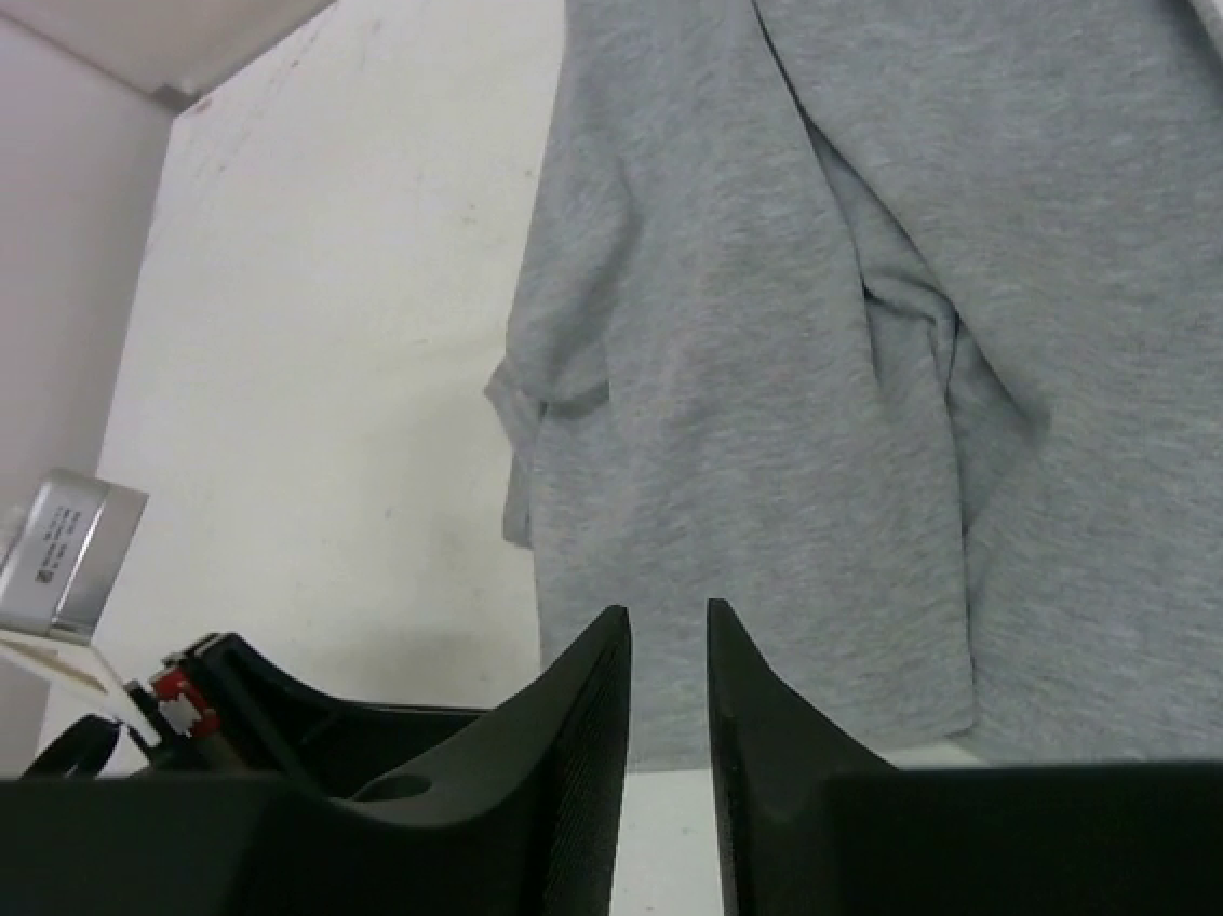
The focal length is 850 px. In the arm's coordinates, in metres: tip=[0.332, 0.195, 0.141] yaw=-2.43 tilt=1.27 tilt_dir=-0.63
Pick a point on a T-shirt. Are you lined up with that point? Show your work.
T-shirt: at (863, 312)
Spot straight below the gripper: (930, 681)
Gap right in the picture ≈ -0.009 m
Gap up in the picture ≈ 0.120 m
Picture right, in the arm's axes = (cos(yaw), sin(yaw)) = (cos(-2.43), sin(-2.43)) = (-0.757, -0.653)
Picture up, in the arm's axes = (-sin(yaw), cos(yaw)) = (0.653, -0.757)
Move = gap right × picture right + gap up × picture up = -0.009 × (-0.757, -0.653) + 0.120 × (0.653, -0.757) = (0.085, -0.085) m
New position = tip + move = (0.332, 0.195) + (0.085, -0.085) = (0.417, 0.110) m
Distance to move = √(0.085² + (-0.085)²) = 0.120 m
Lined up (within 0.02 m)? 0.120 ≥ 0.02, so no
